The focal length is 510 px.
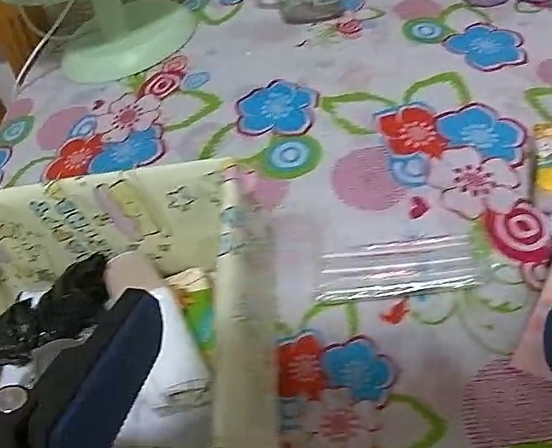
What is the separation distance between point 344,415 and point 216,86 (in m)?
0.337

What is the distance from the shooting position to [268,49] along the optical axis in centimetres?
50.5

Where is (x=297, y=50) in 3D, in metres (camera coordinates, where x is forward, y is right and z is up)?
(0.497, 0.019, 0.176)

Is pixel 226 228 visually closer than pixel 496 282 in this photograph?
Yes

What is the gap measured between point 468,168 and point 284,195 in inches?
5.35

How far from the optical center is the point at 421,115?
39.8cm

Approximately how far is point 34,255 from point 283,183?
0.186 metres

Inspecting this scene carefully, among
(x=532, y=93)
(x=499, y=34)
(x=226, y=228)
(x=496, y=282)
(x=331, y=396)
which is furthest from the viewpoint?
(x=499, y=34)

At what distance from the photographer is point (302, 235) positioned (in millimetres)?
339

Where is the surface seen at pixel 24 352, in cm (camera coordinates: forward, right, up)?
(26.6, -14.9, -7.9)

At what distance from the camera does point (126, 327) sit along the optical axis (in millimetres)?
103

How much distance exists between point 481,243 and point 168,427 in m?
0.217

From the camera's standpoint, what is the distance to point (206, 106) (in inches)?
18.00

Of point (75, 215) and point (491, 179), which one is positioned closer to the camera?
point (75, 215)

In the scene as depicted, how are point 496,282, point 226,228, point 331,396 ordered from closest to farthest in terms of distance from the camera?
point 226,228 < point 331,396 < point 496,282

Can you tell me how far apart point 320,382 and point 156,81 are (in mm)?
362

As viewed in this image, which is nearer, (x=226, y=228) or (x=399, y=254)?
(x=226, y=228)

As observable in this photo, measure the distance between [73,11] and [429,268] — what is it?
23.84 inches

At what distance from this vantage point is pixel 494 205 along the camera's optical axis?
1.063ft

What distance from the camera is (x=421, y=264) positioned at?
306mm

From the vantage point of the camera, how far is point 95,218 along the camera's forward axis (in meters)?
0.276

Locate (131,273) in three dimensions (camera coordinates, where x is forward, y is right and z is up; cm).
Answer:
(27.4, -8.1, -2.9)

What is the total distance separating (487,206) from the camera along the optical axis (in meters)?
0.324
